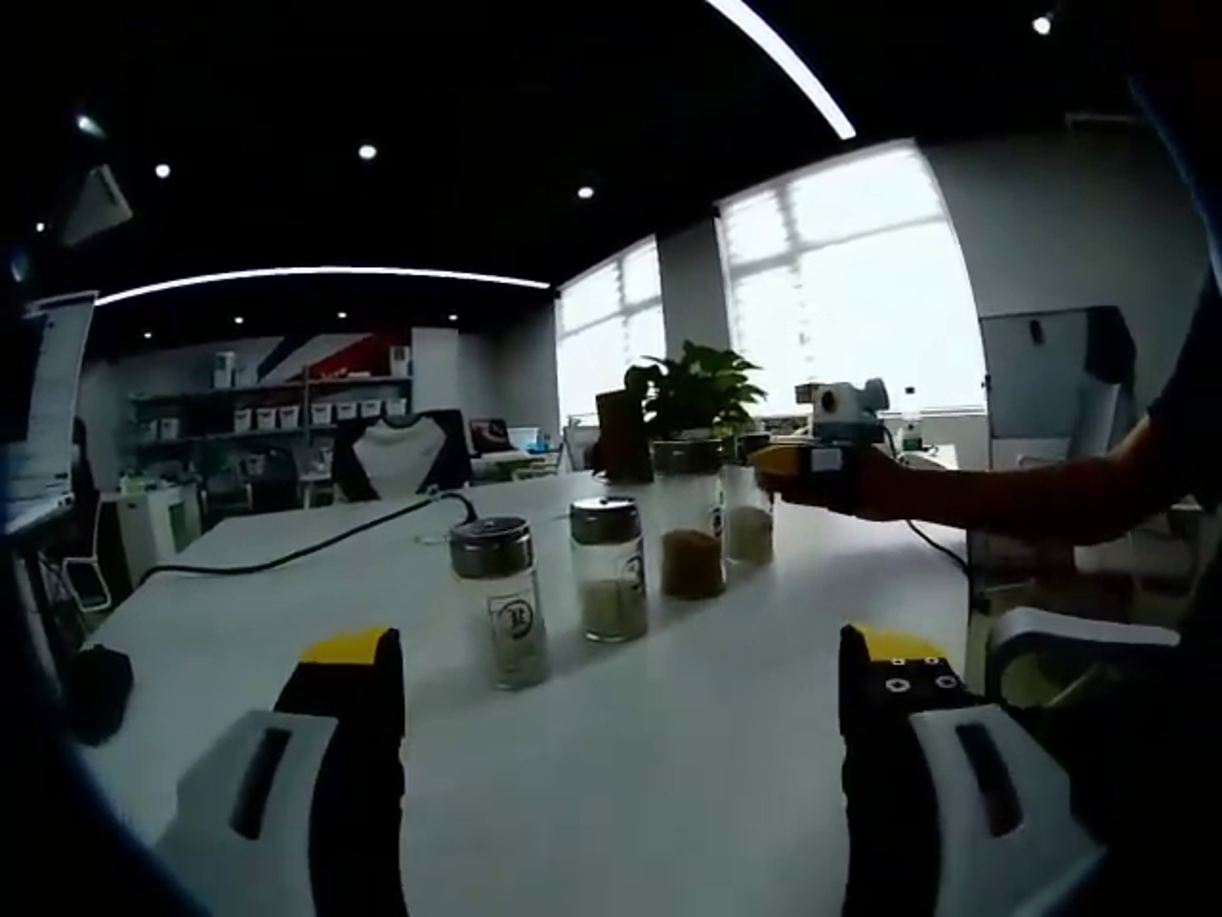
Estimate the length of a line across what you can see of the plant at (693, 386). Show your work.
Real size ~ 30.9 cm
Endpoints: (634, 397), (747, 377)
Size in pixels = sqrt((747 - 634)**2 + (397 - 377)**2) = 115 px
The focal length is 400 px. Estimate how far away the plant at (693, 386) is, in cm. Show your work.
Distance from the camera = focal length * real size / size in pixels = 400 * 30.9 / 115 = 107.5 cm
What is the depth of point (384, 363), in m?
4.434
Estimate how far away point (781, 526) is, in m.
0.481
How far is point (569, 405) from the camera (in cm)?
433.1
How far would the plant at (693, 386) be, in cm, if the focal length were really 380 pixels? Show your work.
Distance from the camera = focal length * real size / size in pixels = 380 * 30.9 / 115 = 102.1 cm
